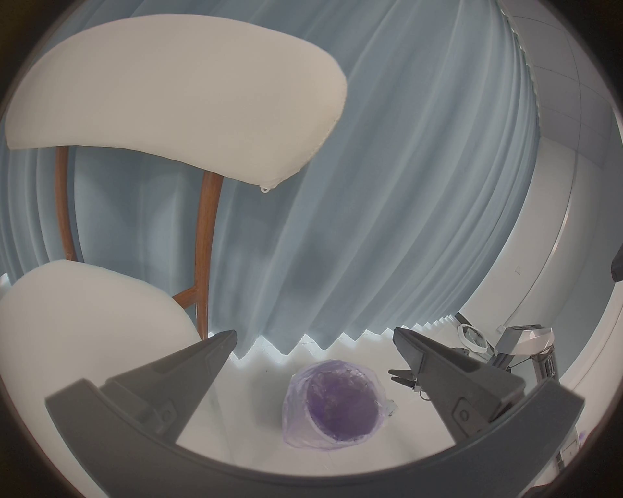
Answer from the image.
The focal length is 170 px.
Q1. Estimate the distance between the camera and point [265, 118]. In metres, please. Roughly is fine. Use a full sentence.
A1. Seen from the camera, point [265, 118] lies at a depth of 0.10 m.

Q2. Quick one: point [421, 189] or point [447, 198], which is farther out from the camera? Use a full sentence.
A2. Given point [447, 198] and point [421, 189], the farther one from the lens is point [447, 198].

Q3. For point [252, 305] and point [238, 131], whose distance to the camera is larger? Use a full sentence.
A3. Of point [252, 305] and point [238, 131], the one sitting further away is point [252, 305].

Q4. how far is point [421, 189] from point [252, 305] in real life
In metres, please. Roughly is fine. Tell me briefly.
A4. Point [252, 305] and point [421, 189] are 0.57 m apart.

Q5. Tell me the distance between the camera and point [189, 326]. In metres, please. Roughly is fine. Use a full sentence.
A5. The estimated depth of point [189, 326] from the camera is 0.19 m.

Q6. Give an estimate of the distance between point [289, 258] and point [189, 326]. In metres, please. Roughly is fine. Tell me briefly.
A6. From point [289, 258] to point [189, 326] it is 0.30 m.

Q7. How far away does point [289, 258] sit from the point where this was shot? In metres, please. Roughly is fine. Tell me briefly.
A7. The distance from the camera to point [289, 258] is 0.46 m.

